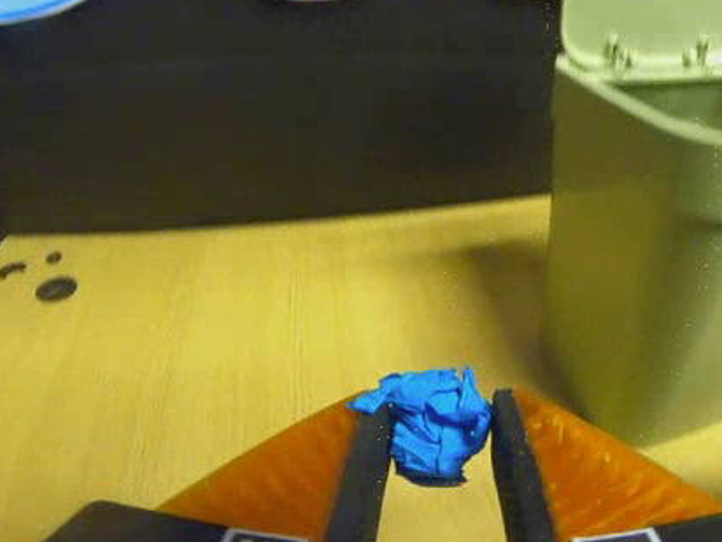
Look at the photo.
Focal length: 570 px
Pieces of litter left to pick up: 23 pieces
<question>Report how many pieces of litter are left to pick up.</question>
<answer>There are 23 pieces of litter left to pick up.</answer>
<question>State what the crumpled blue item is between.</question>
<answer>The crumpled blue item is between the gripper's fingers.</answer>
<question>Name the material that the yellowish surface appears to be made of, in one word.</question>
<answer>wood</answer>
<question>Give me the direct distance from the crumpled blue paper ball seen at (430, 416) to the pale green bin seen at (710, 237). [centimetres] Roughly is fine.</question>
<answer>About 19cm.</answer>
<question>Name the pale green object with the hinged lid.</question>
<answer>a small bin</answer>
